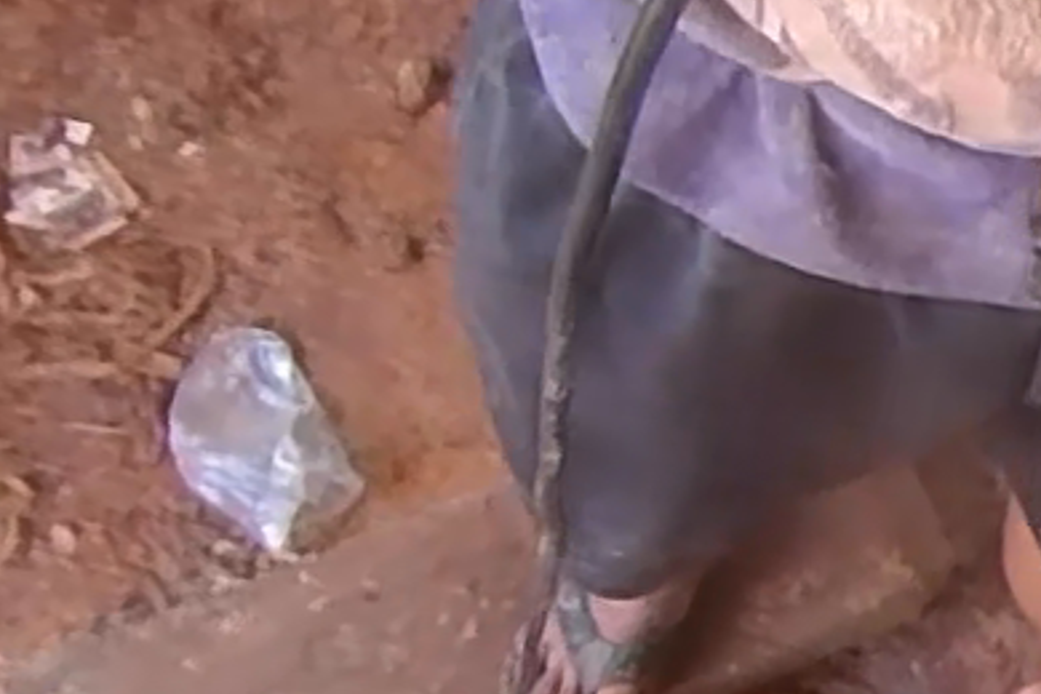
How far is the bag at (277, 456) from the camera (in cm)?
130.4
